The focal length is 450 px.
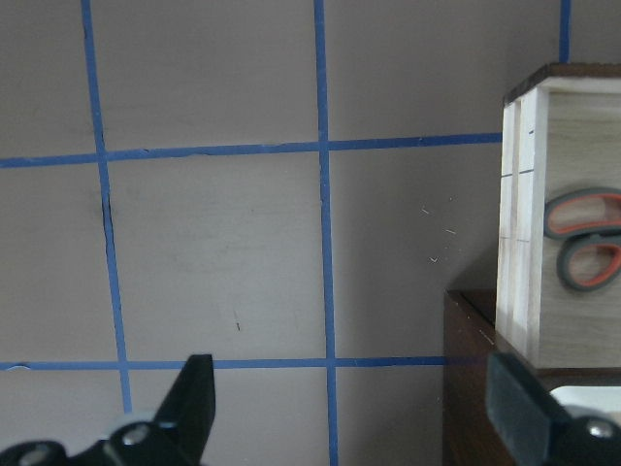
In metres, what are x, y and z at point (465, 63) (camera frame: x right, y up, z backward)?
(0.153, 0.171, -0.456)

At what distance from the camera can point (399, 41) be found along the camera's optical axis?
0.460 m

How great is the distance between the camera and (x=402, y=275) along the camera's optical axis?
481 mm

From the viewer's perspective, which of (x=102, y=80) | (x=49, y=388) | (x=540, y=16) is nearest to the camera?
(x=540, y=16)

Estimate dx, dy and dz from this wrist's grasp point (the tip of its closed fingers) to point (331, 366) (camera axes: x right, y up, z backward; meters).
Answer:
(0.007, -0.090, -0.335)

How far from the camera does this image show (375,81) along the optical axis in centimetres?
46.5

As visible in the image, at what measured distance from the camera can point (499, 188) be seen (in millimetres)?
466

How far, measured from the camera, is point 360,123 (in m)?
0.470

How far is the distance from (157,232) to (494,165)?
0.368 m

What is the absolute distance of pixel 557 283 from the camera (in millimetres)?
360

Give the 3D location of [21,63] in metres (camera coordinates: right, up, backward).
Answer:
(-0.321, 0.184, -0.490)

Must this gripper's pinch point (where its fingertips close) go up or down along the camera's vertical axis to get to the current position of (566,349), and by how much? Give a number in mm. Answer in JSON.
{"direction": "down", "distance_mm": 35}

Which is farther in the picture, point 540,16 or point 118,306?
point 118,306

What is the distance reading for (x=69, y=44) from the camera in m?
0.486

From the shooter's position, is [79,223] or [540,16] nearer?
[540,16]

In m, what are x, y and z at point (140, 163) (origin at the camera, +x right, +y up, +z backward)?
(-0.191, 0.074, -0.490)

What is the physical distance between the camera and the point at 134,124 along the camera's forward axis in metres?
0.488

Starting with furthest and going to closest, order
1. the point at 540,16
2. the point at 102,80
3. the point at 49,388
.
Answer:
the point at 49,388
the point at 102,80
the point at 540,16

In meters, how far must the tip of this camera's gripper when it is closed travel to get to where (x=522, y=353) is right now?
0.228

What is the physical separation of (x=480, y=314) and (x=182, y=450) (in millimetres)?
360

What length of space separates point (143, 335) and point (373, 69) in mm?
385

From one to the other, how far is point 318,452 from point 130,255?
12.04 inches

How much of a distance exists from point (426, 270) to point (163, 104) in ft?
1.097

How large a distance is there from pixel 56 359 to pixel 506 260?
1.626ft

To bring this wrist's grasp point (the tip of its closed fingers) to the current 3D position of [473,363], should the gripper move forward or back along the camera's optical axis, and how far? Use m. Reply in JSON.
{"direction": "forward", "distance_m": 0.227}

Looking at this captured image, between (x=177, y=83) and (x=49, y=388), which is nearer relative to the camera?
(x=177, y=83)

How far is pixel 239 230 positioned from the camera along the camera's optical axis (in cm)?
48.9
